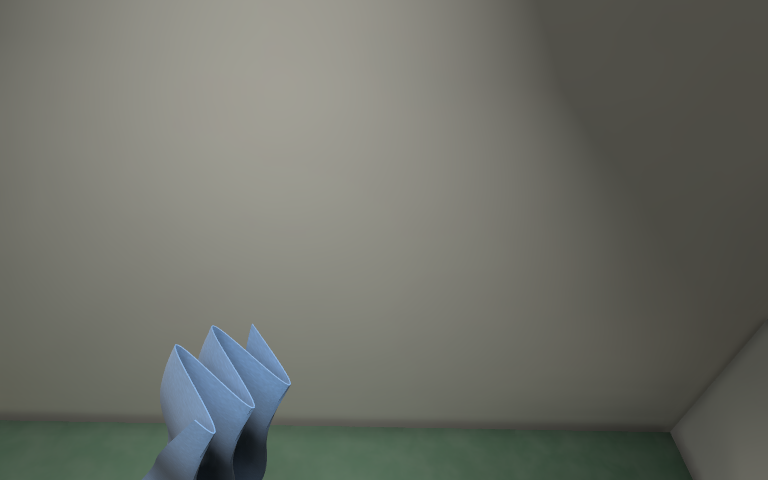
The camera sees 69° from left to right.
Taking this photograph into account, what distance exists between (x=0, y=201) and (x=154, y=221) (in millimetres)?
166

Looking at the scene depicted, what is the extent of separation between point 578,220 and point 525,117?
0.174m

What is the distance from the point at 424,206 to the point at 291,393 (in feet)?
1.398

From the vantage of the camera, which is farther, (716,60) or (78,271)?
(78,271)

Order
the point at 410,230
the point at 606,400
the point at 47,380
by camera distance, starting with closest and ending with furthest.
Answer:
1. the point at 410,230
2. the point at 47,380
3. the point at 606,400

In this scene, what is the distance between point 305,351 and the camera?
0.846m

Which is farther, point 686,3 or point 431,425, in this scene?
point 431,425

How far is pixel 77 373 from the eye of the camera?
849 mm

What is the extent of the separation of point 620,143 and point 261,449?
1.649ft

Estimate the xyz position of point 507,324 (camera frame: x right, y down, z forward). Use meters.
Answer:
(0.183, 0.125, 0.831)

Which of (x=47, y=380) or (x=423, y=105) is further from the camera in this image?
(x=47, y=380)

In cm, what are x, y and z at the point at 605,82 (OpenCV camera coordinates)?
(23.0, -16.3, 58.2)

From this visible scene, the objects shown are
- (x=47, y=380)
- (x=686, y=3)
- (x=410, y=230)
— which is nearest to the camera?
(x=686, y=3)

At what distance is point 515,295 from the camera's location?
790mm

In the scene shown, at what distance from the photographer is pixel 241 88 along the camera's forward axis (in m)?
0.564

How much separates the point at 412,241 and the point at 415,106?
0.618ft

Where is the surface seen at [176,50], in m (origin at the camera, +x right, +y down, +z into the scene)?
(-0.198, -0.181, 0.535)

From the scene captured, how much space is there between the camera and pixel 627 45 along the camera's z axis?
1.827 feet

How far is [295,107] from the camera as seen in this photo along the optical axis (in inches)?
22.87

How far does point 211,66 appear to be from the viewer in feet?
1.795

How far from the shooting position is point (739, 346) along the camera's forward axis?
90.0cm

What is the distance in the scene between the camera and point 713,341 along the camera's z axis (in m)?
0.887

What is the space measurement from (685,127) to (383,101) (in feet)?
1.111
